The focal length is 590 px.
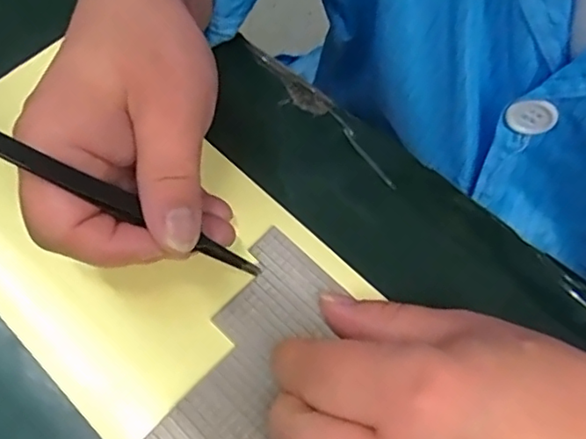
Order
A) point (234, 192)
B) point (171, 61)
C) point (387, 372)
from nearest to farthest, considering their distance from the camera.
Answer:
point (387, 372), point (171, 61), point (234, 192)

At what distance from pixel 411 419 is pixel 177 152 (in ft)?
0.39

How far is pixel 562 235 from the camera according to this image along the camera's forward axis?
29.6 centimetres

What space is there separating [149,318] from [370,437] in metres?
0.11

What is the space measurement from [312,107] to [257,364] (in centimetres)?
13.1

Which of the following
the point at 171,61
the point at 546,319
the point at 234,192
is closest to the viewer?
the point at 171,61

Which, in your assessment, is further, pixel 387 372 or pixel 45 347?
pixel 45 347

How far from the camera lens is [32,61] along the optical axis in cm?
29.9

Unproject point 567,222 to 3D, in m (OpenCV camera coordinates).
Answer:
(0.131, 0.001, 0.288)

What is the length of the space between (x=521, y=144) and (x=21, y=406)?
0.24m

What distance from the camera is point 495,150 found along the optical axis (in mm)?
278

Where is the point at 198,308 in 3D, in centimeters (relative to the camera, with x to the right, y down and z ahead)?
(-3.9, 3.7, 24.7)

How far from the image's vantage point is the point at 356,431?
0.18 m

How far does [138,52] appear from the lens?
0.698 ft

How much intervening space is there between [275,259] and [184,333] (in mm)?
51

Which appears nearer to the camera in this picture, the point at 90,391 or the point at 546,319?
the point at 90,391

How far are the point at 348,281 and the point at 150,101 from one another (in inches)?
4.47

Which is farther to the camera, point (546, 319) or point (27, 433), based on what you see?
point (546, 319)

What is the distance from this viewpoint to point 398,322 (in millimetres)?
225

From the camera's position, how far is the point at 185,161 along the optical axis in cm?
21.6

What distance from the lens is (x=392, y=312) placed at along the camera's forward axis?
0.752 feet

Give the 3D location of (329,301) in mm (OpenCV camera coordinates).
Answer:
(14, 33, 238)

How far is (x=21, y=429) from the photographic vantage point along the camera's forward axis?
226mm
